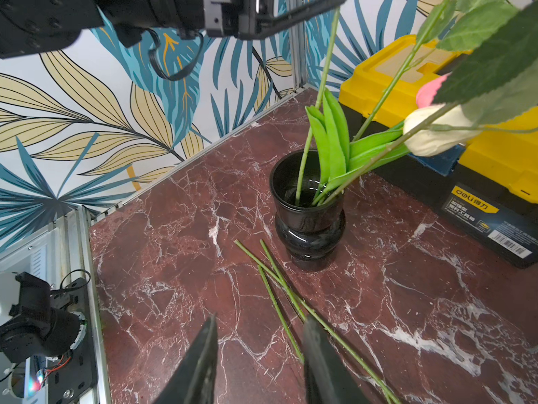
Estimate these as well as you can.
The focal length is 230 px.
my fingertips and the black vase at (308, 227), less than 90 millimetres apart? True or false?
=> False.
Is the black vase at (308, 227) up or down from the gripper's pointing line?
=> Down.
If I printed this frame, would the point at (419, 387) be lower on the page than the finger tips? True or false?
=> True.
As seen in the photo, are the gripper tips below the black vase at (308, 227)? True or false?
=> True.
